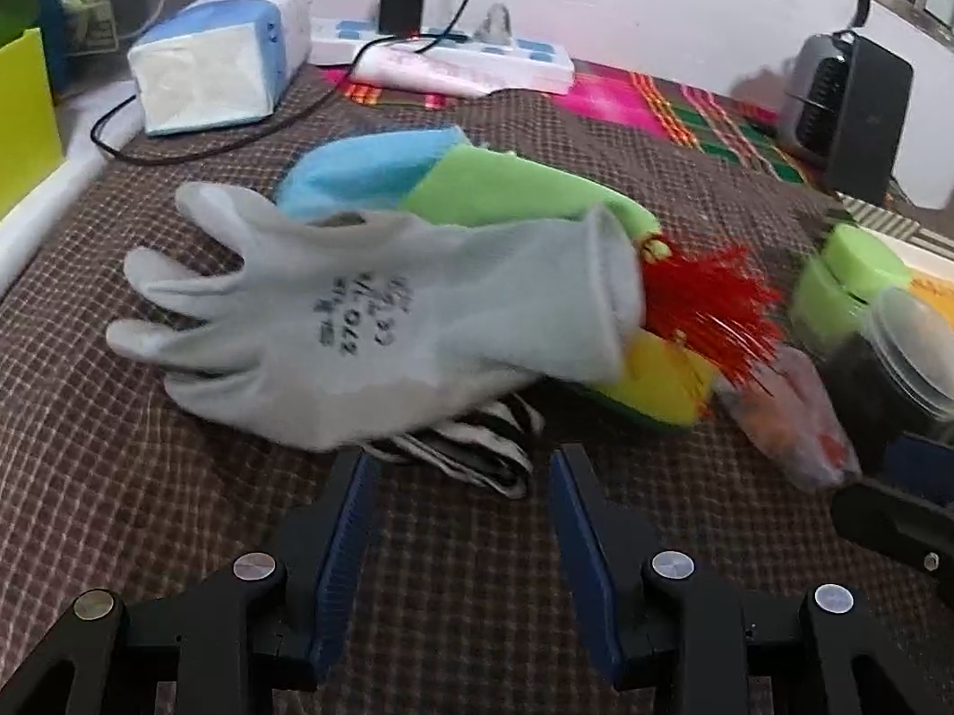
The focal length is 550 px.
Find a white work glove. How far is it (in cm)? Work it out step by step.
Pixel: (372, 325)
Opposite edges: (367, 438), (381, 211)
Span in the image = √((381 − 367)² + (438 − 211)²) = 227 px
Real span ≈ 7.6 cm
Depth = focal length × real span ÷ span in the image = 550 × 7.6 ÷ 227 = 18.4 cm
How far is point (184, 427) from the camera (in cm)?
16.9
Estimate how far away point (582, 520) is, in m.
0.094
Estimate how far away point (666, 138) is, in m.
0.423
